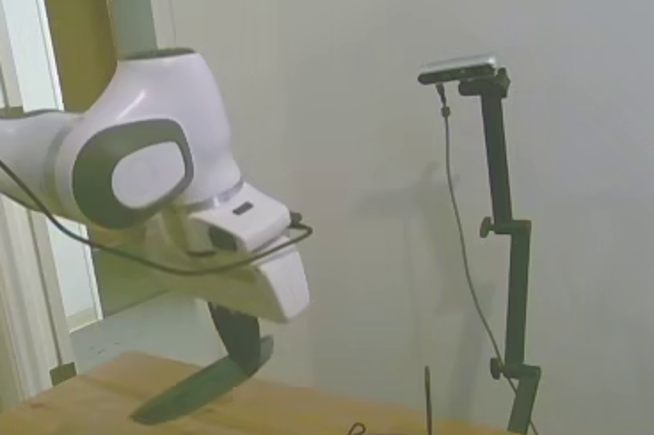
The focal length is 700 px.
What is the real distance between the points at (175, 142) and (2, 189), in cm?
17.3
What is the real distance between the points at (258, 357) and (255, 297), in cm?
12.1
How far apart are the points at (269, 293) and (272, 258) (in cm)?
3.3
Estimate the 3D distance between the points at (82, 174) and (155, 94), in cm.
9.5
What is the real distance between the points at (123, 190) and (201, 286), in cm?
18.7
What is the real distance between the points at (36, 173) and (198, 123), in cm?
14.4
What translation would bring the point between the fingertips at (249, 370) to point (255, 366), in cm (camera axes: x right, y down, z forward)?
0.6, -0.5, -1.0
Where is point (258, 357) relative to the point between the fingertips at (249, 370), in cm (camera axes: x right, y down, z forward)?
0.9, -1.5, -1.1
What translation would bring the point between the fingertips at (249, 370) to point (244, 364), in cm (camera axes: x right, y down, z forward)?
-0.6, -0.8, -1.9
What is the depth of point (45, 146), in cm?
58.7
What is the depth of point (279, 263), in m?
0.625
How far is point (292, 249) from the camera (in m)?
0.636
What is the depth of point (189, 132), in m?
0.597
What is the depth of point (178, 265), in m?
0.728
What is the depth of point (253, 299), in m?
0.659
